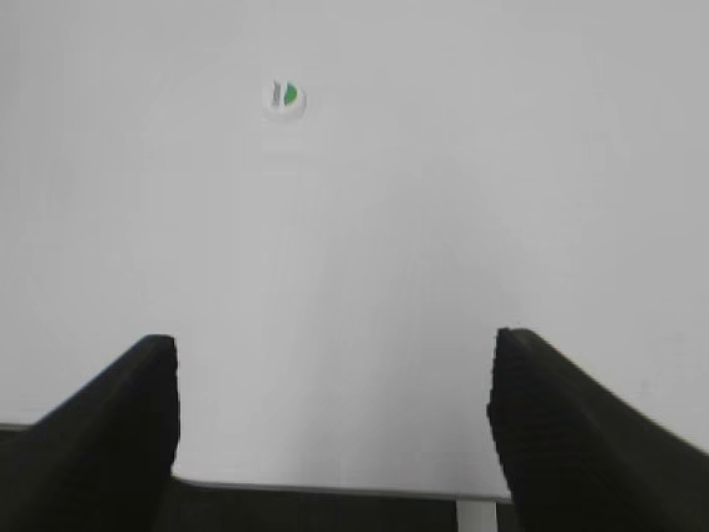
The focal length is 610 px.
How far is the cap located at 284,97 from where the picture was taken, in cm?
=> 42.1
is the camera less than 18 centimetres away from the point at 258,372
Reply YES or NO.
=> NO
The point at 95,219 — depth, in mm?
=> 376
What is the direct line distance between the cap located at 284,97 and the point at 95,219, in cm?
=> 14.9
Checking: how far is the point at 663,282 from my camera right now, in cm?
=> 36.9
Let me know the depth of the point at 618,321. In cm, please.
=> 35.7
